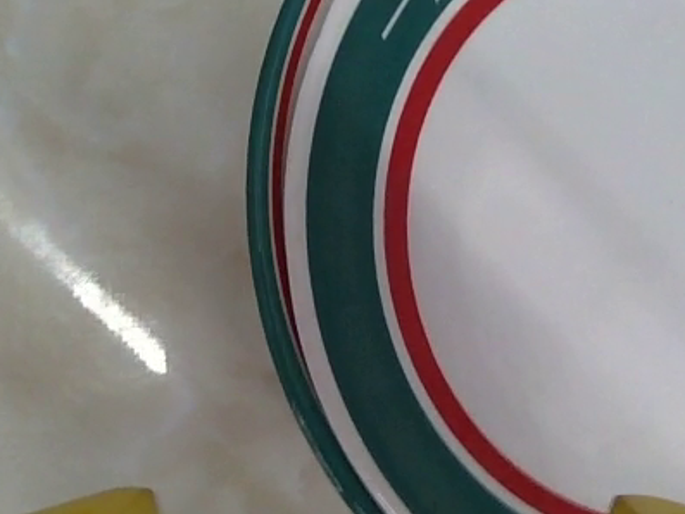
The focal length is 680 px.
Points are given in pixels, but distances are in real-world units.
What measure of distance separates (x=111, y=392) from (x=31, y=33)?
79 millimetres

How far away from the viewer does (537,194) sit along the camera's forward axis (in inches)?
6.40

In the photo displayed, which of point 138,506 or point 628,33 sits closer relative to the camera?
point 138,506

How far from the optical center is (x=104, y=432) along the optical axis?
0.148 metres

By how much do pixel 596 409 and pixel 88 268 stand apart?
0.402ft

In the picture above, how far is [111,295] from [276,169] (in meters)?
0.049

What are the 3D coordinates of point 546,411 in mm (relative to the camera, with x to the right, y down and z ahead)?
(49, 37, 160)

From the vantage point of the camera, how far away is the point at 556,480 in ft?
0.509

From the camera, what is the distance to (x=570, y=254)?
16.4cm

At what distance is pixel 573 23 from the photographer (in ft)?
0.519

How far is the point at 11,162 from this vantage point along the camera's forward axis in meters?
0.148

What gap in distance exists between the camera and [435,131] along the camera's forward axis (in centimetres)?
15.2

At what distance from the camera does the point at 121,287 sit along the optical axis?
0.150m

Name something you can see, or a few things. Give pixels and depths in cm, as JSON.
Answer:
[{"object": "round plate", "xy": [666, 238], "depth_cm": 16.7}]

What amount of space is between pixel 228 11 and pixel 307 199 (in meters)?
0.053

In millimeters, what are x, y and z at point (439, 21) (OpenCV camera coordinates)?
(21, -51, 146)

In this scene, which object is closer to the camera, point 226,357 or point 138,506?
point 138,506
